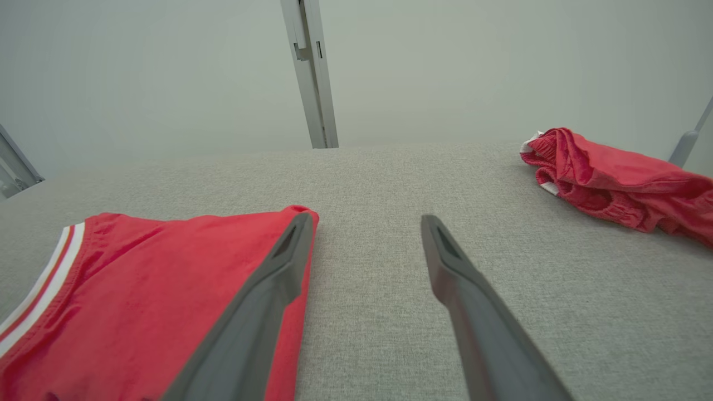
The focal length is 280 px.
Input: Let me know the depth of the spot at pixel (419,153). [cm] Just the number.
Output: 40
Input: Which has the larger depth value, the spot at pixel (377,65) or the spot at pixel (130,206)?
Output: spot at pixel (377,65)
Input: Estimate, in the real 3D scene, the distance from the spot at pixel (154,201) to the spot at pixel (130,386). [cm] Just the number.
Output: 26
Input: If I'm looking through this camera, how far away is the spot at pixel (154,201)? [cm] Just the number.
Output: 35
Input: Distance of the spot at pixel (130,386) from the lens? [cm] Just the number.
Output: 15
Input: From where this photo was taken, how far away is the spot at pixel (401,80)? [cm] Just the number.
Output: 65
